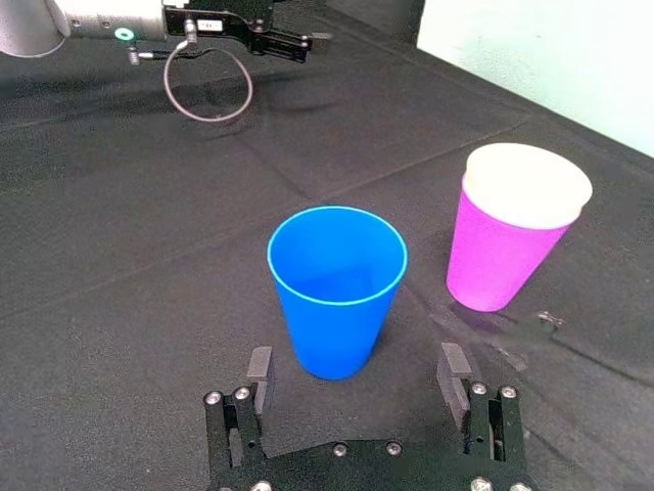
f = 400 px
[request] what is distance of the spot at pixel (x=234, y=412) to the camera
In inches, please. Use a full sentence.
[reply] The camera sees the spot at pixel (x=234, y=412) at a depth of 6.1 in.
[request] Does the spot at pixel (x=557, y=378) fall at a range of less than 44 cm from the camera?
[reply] Yes
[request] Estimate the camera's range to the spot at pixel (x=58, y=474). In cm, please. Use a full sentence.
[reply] The range from the camera to the spot at pixel (x=58, y=474) is 18.8 cm.
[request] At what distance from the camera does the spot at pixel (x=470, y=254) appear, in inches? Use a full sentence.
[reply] Measured from the camera, the spot at pixel (x=470, y=254) is 9.3 in away.
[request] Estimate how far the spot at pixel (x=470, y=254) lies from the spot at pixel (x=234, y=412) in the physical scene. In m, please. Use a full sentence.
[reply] The distance of the spot at pixel (x=234, y=412) from the spot at pixel (x=470, y=254) is about 0.157 m.
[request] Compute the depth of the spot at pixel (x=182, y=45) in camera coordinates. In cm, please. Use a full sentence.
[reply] The distance between the lens and the spot at pixel (x=182, y=45) is 35.1 cm.
